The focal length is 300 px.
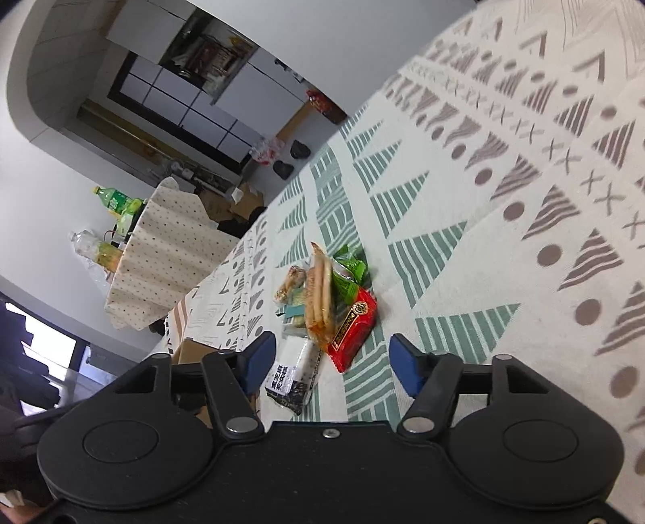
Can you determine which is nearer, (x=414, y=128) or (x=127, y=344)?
(x=414, y=128)

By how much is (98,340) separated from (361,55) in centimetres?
216.8

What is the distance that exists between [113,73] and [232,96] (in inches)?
63.50

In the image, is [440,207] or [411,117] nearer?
[440,207]

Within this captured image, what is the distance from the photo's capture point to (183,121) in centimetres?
274.3

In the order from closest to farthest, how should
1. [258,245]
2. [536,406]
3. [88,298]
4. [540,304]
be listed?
[536,406] < [540,304] < [258,245] < [88,298]

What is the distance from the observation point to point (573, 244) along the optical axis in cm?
14.0

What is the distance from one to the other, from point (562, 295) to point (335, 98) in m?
1.416

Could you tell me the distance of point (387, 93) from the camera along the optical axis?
41.7 cm

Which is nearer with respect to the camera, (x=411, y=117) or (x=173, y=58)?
(x=411, y=117)

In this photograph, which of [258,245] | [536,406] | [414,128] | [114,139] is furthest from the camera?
[114,139]

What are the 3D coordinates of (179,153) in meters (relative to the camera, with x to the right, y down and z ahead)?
(-1.719, -1.272, 2.941)

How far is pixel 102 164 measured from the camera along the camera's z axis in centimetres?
145.4

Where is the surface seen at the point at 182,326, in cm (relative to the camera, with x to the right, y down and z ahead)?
(-41.9, 17.3, 76.4)

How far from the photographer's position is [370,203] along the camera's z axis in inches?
13.02

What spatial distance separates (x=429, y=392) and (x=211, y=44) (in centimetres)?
321.3

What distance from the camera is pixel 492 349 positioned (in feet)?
0.520

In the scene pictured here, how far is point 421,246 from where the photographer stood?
245 mm

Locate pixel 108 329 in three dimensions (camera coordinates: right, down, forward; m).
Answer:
(-1.337, 0.388, 1.418)

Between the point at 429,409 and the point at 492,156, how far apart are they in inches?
9.05

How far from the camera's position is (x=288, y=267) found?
425 millimetres

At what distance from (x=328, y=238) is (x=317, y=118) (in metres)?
2.092

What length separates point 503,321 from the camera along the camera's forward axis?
16.1 centimetres
